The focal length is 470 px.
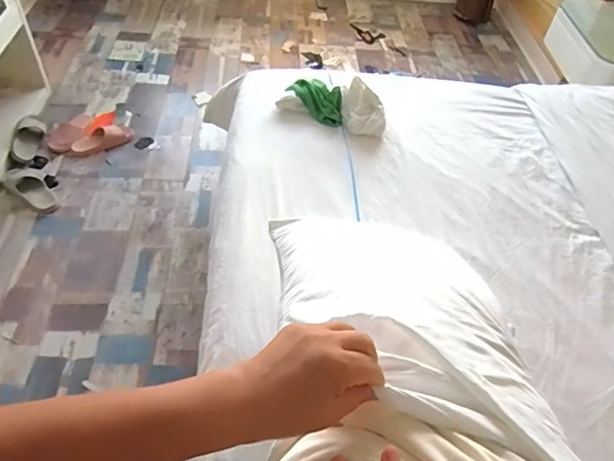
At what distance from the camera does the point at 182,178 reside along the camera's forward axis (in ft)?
6.00

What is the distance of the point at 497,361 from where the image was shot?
54.7cm

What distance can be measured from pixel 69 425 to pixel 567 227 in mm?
1181

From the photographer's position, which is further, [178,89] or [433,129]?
[178,89]

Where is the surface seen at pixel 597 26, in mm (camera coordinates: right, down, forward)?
(1183, -828, 1849)

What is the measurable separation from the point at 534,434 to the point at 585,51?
1784mm

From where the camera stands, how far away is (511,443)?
42.4 centimetres

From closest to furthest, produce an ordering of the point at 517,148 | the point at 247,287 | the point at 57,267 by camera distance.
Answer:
the point at 247,287, the point at 517,148, the point at 57,267

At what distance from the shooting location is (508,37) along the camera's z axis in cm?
248.0

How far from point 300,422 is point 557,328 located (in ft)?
2.72

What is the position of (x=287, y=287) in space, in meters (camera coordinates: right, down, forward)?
(-0.030, 0.089, 0.735)

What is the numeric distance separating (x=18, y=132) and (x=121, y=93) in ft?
1.59

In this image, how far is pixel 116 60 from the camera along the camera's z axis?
220.9 cm

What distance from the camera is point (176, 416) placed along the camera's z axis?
1.120ft

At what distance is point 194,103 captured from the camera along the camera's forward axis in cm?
207.0

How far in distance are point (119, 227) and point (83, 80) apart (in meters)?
0.85

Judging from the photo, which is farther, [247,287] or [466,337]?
[247,287]

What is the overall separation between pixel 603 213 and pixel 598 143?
0.26 metres

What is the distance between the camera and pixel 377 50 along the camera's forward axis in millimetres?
2461

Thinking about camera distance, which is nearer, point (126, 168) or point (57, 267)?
point (57, 267)

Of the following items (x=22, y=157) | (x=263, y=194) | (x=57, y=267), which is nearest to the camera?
(x=263, y=194)

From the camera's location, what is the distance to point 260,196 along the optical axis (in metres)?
1.19

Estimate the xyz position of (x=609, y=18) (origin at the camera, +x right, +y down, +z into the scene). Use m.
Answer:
(1.217, -0.849, 1.821)
